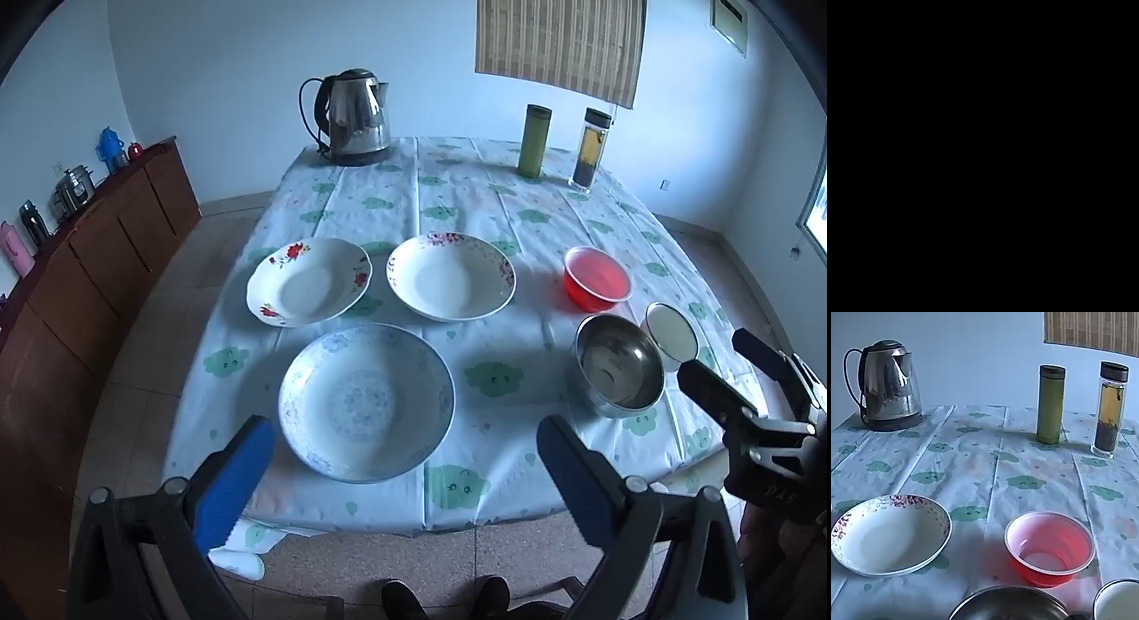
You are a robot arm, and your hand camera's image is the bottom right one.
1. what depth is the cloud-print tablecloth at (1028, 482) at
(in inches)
22.5 in
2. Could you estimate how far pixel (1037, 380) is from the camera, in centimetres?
200.5 cm
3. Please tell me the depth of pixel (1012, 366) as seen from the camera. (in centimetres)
197.9 cm
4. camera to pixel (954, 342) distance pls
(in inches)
76.2 in
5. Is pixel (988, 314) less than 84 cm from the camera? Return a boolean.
False
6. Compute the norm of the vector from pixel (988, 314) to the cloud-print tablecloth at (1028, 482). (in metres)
1.616 m
